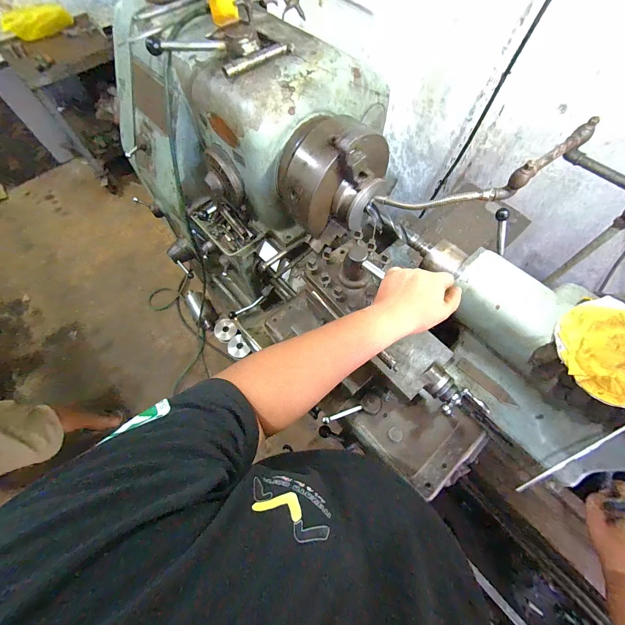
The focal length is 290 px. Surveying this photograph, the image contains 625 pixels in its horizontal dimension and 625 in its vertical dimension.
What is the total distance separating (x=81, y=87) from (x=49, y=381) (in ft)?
5.406

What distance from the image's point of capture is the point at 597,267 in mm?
926

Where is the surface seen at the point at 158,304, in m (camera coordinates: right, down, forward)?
(-0.865, -0.043, 1.599)

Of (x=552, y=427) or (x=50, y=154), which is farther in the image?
(x=50, y=154)

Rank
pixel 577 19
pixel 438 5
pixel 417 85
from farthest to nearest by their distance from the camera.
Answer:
pixel 417 85
pixel 438 5
pixel 577 19

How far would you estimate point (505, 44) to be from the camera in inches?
30.74

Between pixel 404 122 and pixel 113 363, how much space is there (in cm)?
175.2

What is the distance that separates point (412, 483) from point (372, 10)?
4.603ft

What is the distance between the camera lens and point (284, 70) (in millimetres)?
595

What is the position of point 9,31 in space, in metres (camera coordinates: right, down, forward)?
(-1.600, -1.485, 1.508)

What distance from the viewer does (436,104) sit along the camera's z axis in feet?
3.342

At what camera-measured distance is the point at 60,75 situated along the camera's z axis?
1.522 meters

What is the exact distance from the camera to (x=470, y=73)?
0.890m

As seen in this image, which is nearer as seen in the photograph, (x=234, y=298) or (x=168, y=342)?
(x=234, y=298)

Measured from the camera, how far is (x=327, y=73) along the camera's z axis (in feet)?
2.034

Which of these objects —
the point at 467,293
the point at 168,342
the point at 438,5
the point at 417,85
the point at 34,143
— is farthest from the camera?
the point at 34,143

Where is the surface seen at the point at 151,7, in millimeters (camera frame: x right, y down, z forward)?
(-406, -771, 721)

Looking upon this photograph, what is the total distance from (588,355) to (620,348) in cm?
4.2

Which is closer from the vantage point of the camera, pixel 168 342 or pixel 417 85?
pixel 417 85

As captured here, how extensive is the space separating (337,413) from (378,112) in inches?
30.99

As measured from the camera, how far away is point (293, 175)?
2.017 ft

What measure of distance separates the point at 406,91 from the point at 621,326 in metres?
1.060

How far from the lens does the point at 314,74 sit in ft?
2.005
